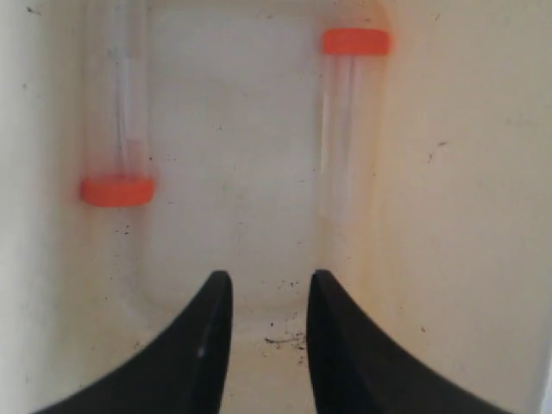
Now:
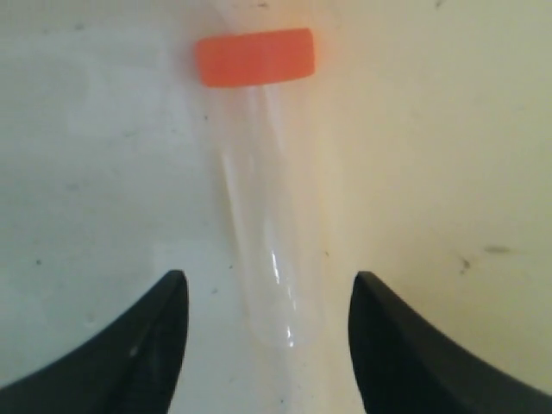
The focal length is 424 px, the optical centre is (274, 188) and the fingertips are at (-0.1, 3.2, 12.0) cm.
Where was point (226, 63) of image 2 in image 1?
[335, 40]
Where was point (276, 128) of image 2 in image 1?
[359, 81]
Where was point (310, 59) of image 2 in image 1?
[385, 47]
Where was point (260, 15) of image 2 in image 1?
[364, 23]
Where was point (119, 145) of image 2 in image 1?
[273, 79]
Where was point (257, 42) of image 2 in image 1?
[355, 33]
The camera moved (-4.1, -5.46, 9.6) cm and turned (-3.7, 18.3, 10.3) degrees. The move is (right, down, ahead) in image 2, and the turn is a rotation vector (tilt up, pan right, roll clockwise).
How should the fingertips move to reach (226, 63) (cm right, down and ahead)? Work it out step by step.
Same point in image 1: (335, 40)
Lens distortion: small
With the camera's turn undone = (335, 40) rotated by (3.7, -18.3, -10.3) degrees = (167, 9)
Disparity in x = 167 − 226 = -59 px
Pixels from centre = 167 − 274 = -107 px
Depth = (focal length × move right − pixels from centre × move ahead) ÷ disparity = (424 × (-4.1) − (-107) × 9.6) ÷ (-59) = (-1738.4 − (-1027.2)) ÷ (-59) = -711.2 ÷ (-59) = 12.1 cm
Right of the camera = (x − centre x) × depth ÷ focal length = (226 − 274) × 12.1 ÷ 424 = -1.4 cm
Down from the camera = (y − centre y) × depth ÷ focal length = (63 − 188) × 12.1 ÷ 424 = -3.6 cm
From the fingertips = (right, down, depth) − fingertips = (-1.4, -3.6, 12.1) − (-0.1, 3.2, 12.0) = (-1.3, -6.8, 0.1) cm
Between the fingers? no
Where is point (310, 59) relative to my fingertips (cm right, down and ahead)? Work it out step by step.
Same point in image 1: (385, 47)
Lens distortion: small
With the camera's turn undone = (385, 47) rotated by (3.7, -18.3, -10.3) degrees = (219, 14)
Disparity in x = 219 − 310 = -91 px
Pixels from centre = 219 − 274 = -55 px
Depth = (focal length × move right − pixels from centre × move ahead) ÷ disparity = (424 × (-4.1) − (-55) × 9.6) ÷ (-91) = (-1738.4 − (-528)) ÷ (-91) = -1210.4 ÷ (-91) = 13.3 cm
Right of the camera = (x − centre x) × depth ÷ focal length = (310 − 274) × 13.3 ÷ 424 = 1.1 cm
Down from the camera = (y − centre y) × depth ÷ focal length = (59 − 188) × 13.3 ÷ 424 = -4.0 cm
From the fingertips = (right, down, depth) − fingertips = (1.1, -4.0, 13.3) − (-0.1, 3.2, 12.0) = (1.2, -7.2, 1.3) cm
Between the fingers? no
